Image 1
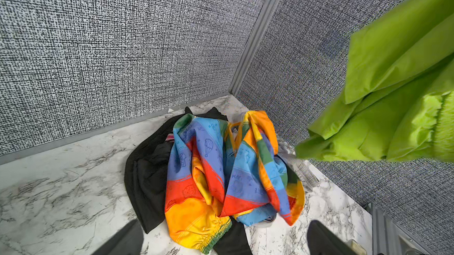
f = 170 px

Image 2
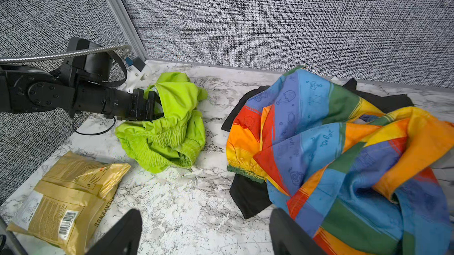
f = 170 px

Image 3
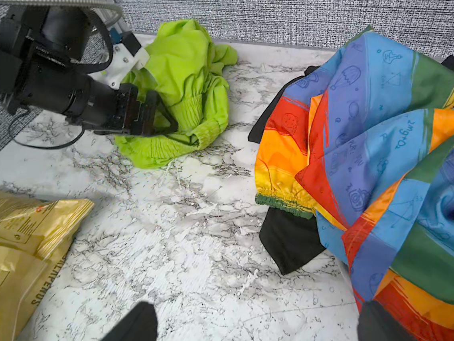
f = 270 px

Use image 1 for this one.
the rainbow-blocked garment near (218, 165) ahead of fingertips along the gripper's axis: 0.229 m
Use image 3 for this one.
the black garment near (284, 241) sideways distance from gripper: right by 0.036 m
